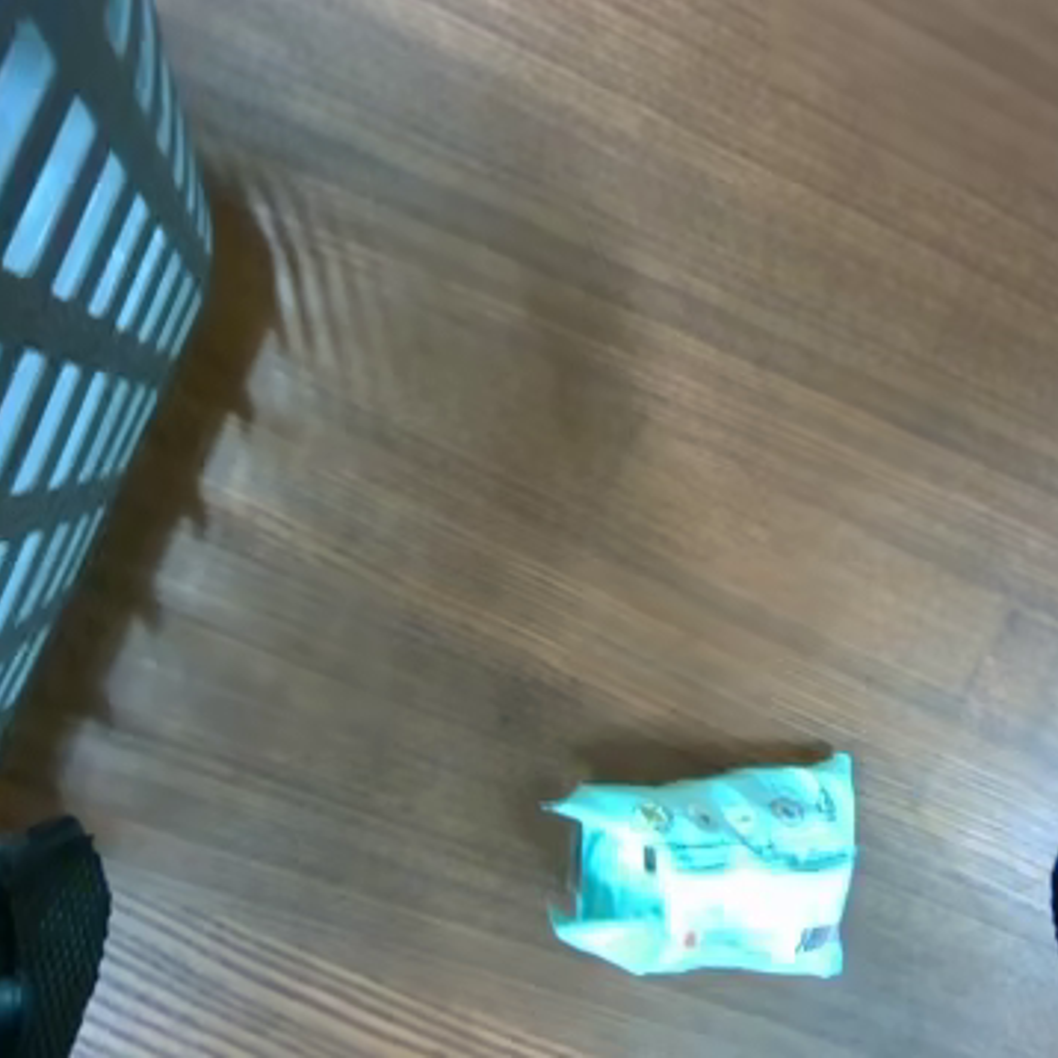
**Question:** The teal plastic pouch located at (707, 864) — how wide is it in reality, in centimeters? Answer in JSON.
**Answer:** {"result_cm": 6.1}

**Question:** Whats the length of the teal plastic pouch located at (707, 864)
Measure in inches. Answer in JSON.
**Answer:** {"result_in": 3.9}

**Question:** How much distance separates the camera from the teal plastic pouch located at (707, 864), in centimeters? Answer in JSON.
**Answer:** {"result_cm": 31.2}

